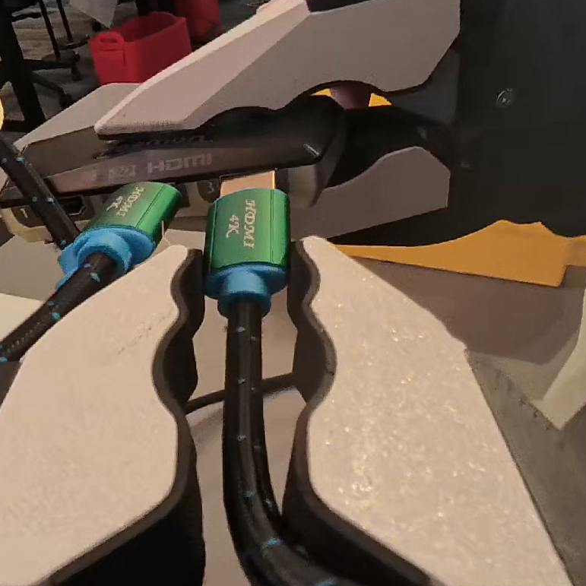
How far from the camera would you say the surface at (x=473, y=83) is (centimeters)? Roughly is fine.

approx. 18 cm

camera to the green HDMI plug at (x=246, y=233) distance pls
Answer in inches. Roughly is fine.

approx. 5 in

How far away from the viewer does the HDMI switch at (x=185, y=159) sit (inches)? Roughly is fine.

approx. 6 in

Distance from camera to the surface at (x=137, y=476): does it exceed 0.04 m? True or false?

true

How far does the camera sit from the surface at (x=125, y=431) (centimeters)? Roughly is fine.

approx. 8 cm

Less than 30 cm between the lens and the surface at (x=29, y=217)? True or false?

true

